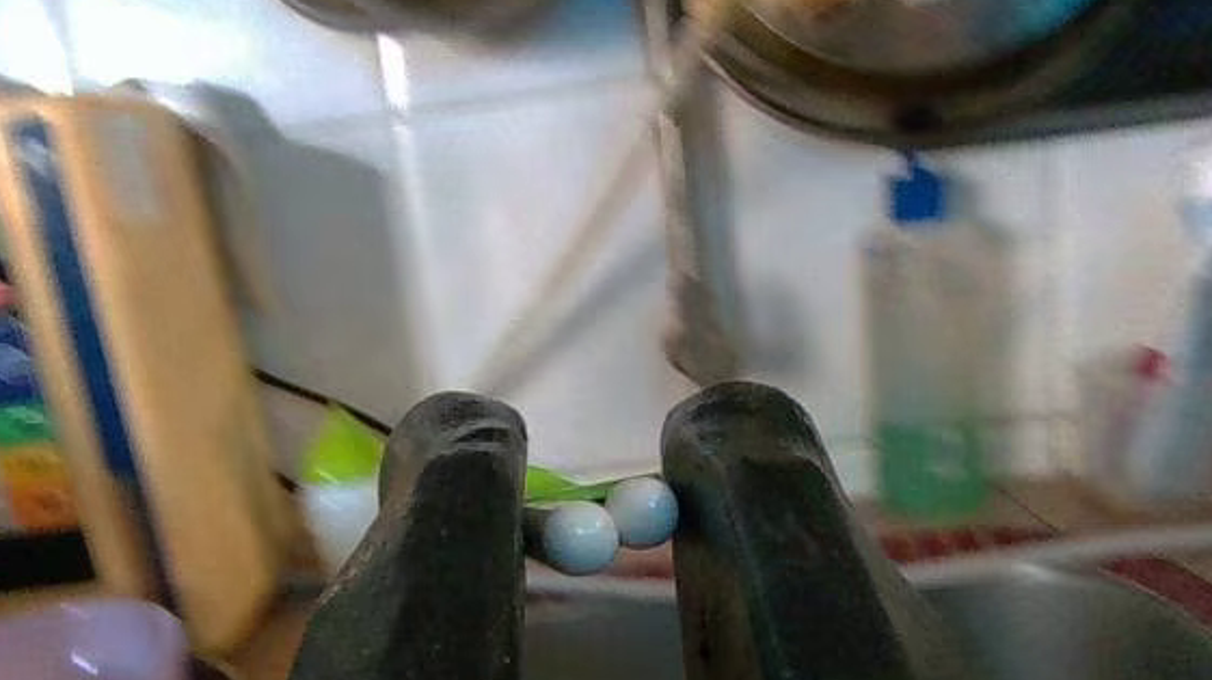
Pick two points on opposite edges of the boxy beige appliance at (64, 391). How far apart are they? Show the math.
True span ~ 22.6 cm
Edge pixels: (64, 98), (64, 596)
Span in pixels = 596 - 98 = 498 px
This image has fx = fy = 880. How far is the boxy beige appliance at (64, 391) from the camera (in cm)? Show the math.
Depth = focal length * true span / span in pixels = 880 * 22.6 / 498 = 39.9 cm
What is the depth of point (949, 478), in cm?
48.6
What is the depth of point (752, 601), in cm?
6.6
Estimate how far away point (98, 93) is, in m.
0.38
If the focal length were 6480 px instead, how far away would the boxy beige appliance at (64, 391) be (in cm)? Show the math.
Depth = focal length * true span / span in pixels = 6480 * 22.6 / 498 = 294.1 cm
